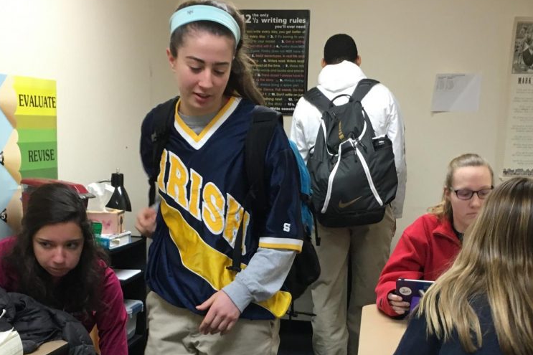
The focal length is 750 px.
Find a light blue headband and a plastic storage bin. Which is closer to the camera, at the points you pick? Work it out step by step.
Light blue headband: pixel (205, 16), depth ≈ 197.3 cm
Plastic storage bin: pixel (132, 315), depth ≈ 334.6 cm
Compare the depths: 197.3 < 334.6
Closer to the camera: light blue headband
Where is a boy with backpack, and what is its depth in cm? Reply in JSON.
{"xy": [348, 195], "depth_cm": 317.2}
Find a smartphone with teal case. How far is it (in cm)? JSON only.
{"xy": [412, 290], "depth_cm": 238.2}
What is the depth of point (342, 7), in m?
4.119
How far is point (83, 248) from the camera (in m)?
2.520
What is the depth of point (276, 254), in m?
2.008
